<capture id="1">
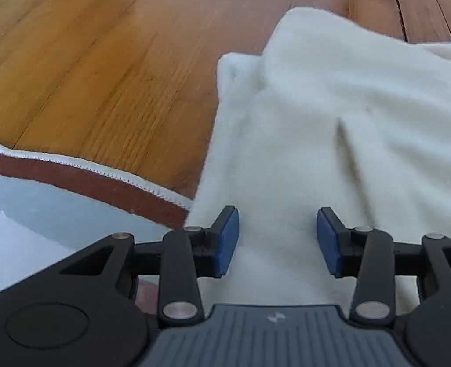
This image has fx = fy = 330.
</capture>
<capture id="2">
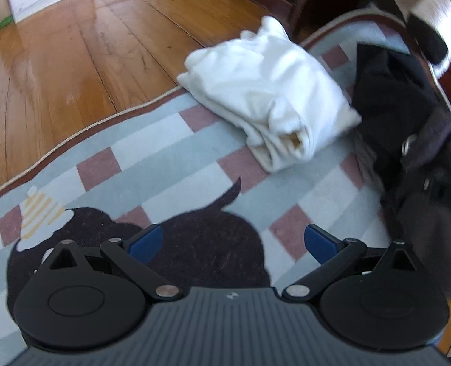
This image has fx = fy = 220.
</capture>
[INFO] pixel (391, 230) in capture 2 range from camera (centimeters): 37
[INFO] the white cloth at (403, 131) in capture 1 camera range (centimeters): 17
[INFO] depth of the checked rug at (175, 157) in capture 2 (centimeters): 36
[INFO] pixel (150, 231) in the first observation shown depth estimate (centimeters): 21
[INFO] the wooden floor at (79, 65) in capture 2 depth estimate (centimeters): 36
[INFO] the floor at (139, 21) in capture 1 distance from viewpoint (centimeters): 34
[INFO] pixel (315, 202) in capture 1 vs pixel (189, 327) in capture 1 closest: pixel (189, 327) in capture 1
